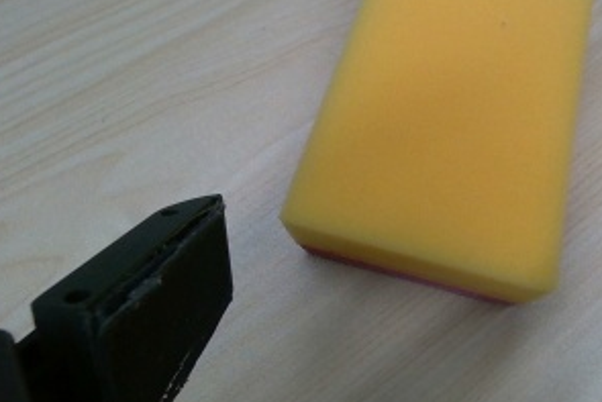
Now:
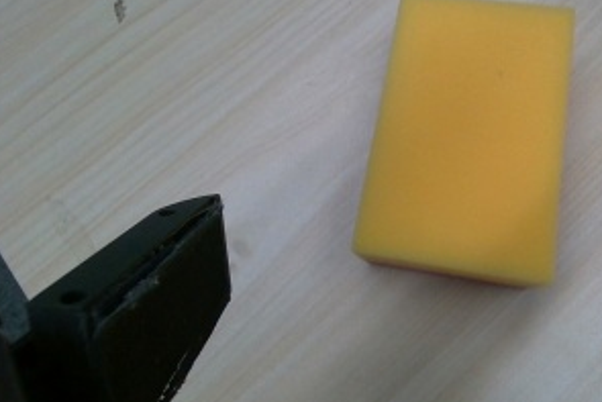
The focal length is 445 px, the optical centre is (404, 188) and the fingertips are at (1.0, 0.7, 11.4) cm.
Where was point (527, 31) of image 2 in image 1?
out of view
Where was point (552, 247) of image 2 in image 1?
[554, 247]
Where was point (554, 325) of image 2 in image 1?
[543, 358]
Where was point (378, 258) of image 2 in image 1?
[317, 235]
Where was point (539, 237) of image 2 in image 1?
[541, 226]
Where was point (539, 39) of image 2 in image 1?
out of view
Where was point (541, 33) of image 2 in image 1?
out of view
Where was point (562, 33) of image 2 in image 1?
out of view
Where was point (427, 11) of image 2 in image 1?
out of view
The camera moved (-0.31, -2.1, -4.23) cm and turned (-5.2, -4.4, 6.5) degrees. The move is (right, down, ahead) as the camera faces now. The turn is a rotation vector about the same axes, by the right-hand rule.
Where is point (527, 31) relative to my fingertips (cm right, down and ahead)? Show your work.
Same point in image 1: out of view, so can't triangulate
Depth by eye ≈ 16.7 cm
Right of the camera = (x - centre x) · depth / focal length = (527 - 404) · 16.7 / 445 = 4.6 cm
Down from the camera = (y - centre y) · depth / focal length = (31 - 188) · 16.7 / 445 = -5.9 cm
From the fingertips = (right, down, depth) - fingertips = (4.6, -5.9, 16.7) - (1.0, 0.7, 11.4) = (3.6, -6.6, 5.3) cm
Would the fingertips close on that exact spot? no
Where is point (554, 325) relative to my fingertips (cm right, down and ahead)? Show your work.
Same point in image 1: (543, 358)
Lens distortion: small
With the camera's turn undone = (543, 358) rotated by (5.2, 4.4, -6.5) degrees = (593, 299)
Parallax in x = 593 - 554 = 39 px
Pixels from centre = 593 - 404 = 189 px
Depth = (focal length · move right - pixels from centre · move ahead) / parallax = (445 · (-0.31) - 189 · (-4.23)) / 39 = (-137.95 - (-799.47)) / 39 = 661.52 / 39 = 17.0 cm
Right of the camera = (x - centre x) · depth / focal length = (554 - 404) · 17.0 / 445 = 5.7 cm
Down from the camera = (y - centre y) · depth / focal length = (325 - 188) · 17.0 / 445 = 5.2 cm
From the fingertips = (right, down, depth) - fingertips = (5.7, 5.2, 17.0) - (1.0, 0.7, 11.4) = (4.7, 4.5, 5.6) cm
Would the fingertips close on that exact spot? no
